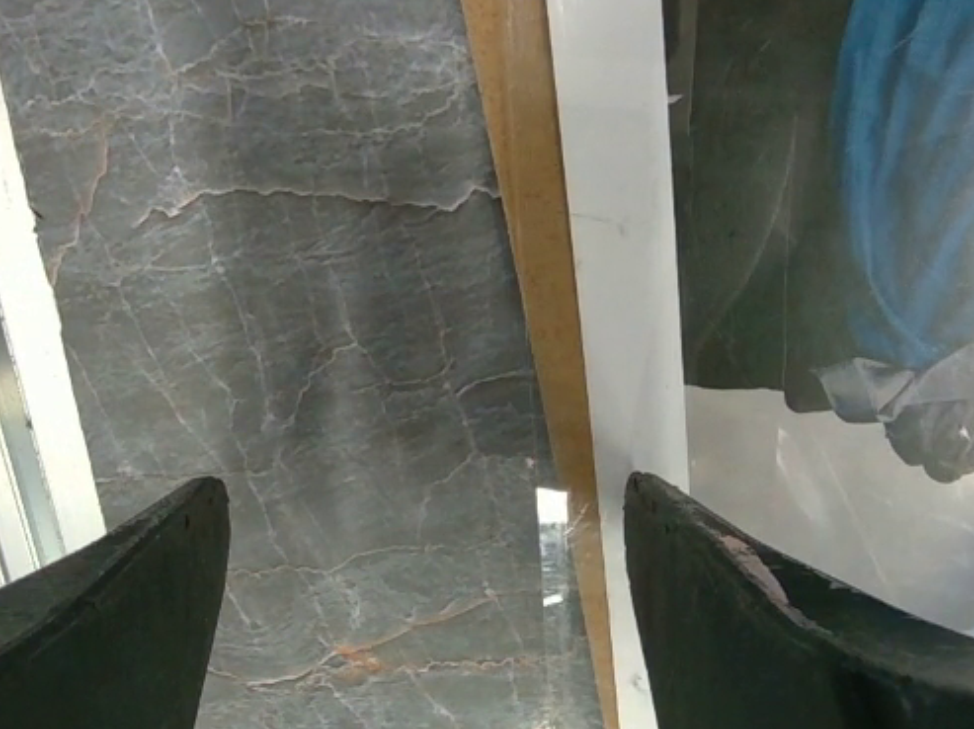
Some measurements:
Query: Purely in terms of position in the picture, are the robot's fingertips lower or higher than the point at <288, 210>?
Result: lower
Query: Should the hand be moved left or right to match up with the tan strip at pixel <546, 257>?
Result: right
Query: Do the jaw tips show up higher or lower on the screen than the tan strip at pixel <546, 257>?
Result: lower
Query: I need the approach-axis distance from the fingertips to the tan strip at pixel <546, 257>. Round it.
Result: around 1 inch
